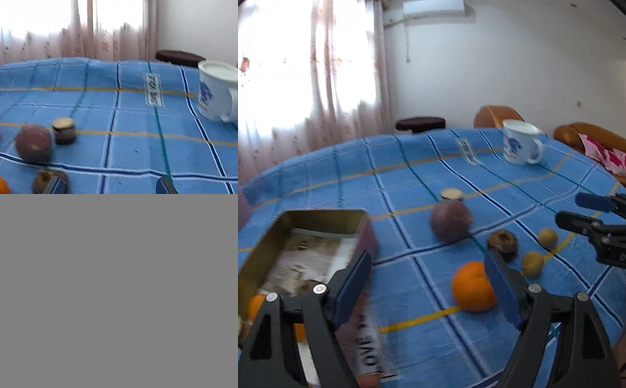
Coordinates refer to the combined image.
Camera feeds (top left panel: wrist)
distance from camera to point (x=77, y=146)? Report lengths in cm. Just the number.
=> 24
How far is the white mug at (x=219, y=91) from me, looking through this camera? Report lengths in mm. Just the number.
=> 286
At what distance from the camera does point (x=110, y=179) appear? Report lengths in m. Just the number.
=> 0.18
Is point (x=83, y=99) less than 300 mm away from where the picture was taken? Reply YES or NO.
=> NO
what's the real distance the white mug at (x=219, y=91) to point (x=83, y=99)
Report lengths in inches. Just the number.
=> 11
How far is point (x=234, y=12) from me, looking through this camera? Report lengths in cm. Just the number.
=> 177
